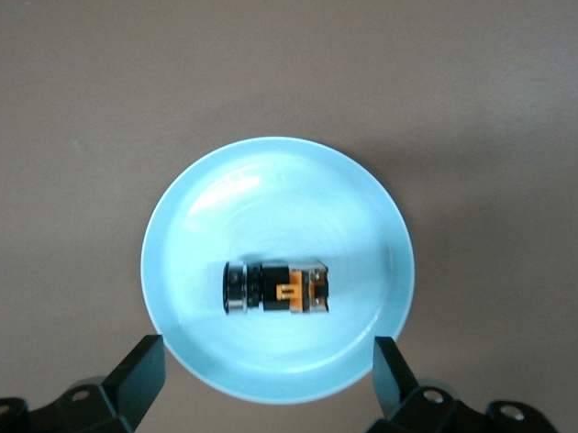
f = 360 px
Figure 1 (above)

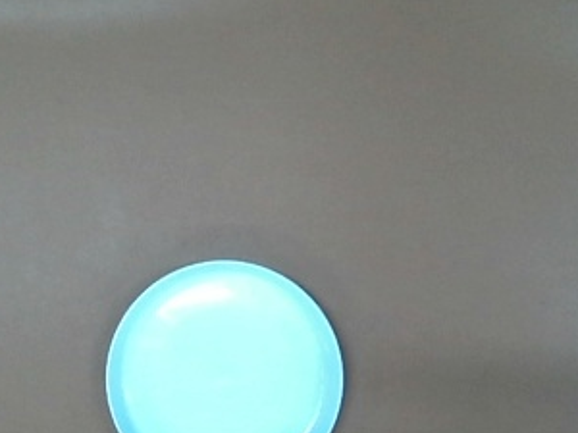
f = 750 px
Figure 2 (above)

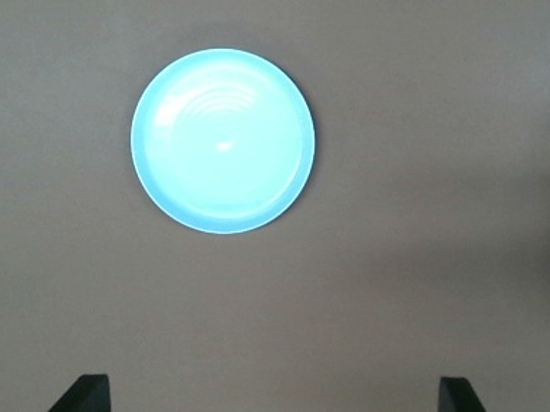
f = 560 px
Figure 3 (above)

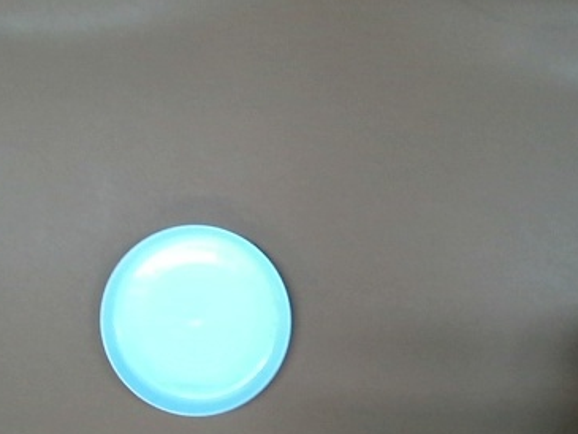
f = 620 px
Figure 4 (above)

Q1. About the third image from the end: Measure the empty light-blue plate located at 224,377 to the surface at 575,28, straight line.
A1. Approx. 397 millimetres.

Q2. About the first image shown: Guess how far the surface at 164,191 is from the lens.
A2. Approx. 257 millimetres.

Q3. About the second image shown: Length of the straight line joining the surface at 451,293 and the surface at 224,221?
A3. Approx. 191 millimetres.

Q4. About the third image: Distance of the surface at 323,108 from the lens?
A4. Approx. 568 millimetres.

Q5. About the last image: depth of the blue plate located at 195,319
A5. Approx. 596 millimetres.

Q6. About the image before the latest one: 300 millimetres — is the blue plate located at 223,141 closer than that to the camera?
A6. No.

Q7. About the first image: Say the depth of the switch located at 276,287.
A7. Approx. 222 millimetres.

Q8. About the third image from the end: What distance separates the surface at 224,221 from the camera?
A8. Approx. 605 millimetres.

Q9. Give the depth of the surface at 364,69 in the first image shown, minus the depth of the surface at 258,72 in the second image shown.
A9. -380 millimetres.

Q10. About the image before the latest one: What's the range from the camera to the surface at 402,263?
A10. Approx. 583 millimetres.

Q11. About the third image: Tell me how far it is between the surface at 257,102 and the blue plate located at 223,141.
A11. Approx. 53 millimetres.

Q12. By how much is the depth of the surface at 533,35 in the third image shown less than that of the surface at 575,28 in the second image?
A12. 83 millimetres.

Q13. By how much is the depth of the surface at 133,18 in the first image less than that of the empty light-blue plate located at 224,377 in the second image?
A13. 339 millimetres.

